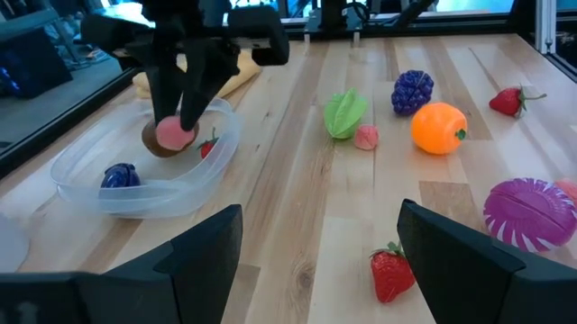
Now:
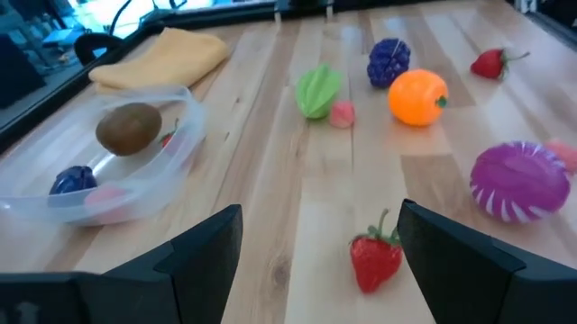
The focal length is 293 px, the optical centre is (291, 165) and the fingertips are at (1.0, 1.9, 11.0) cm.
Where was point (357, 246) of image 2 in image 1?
[378, 259]
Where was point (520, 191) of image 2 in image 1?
[530, 223]
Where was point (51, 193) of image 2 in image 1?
[102, 186]
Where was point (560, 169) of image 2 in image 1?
[568, 207]
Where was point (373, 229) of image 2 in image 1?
[393, 244]
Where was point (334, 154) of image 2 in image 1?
[357, 173]
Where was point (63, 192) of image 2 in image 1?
[112, 186]
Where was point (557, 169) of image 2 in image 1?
[565, 207]
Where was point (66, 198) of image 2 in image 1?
[114, 192]
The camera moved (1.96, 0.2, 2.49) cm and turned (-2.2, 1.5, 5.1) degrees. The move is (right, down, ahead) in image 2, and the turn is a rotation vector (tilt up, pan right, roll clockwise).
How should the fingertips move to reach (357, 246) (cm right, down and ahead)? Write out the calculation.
Match in image 1: (378, 259)
Lens distortion: small
Without the rotation = (378, 259) rotated by (2.2, -1.5, -5.1) degrees = (376, 239)
Parallax in x = 376 - 357 = 19 px
Pixels from centre = 376 - 291 = 85 px
Depth = (focal length * move right - pixels from centre * move ahead) / parallax = (293 * 1.96 - 85 * 2.49) / 19 = (574.28 - 211.65) / 19 = 362.63 / 19 = 19.1 cm
Right of the camera = (x - centre x) * depth / focal length = (357 - 291) * 19.1 / 293 = 4.3 cm
Down from the camera = (y - centre y) * depth / focal length = (246 - 165) * 19.1 / 293 = 5.3 cm
Offset = (right, down, depth) - fingertips = (4.3, 5.3, 19.1) - (1.0, 1.9, 11.0) = (3.3, 3.4, 8.1) cm
Between the fingers? no
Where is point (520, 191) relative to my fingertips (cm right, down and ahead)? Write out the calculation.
Match in image 1: (530, 223)
Lens distortion: small
Without the rotation = (530, 223) rotated by (2.2, -1.5, -5.1) degrees = (520, 190)
Parallax in y = 190 - 191 = -1 px, too small to triangulate
Estimated depth: about 18.1 cm
Right of the camera: about 14.4 cm
Down from the camera: about 1.6 cm
Offset = (right, down, depth) - fingertips = (14.4, 1.6, 18.1) - (1.0, 1.9, 11.0) = (13.4, -0.3, 7.1) cm
Between the fingers? no
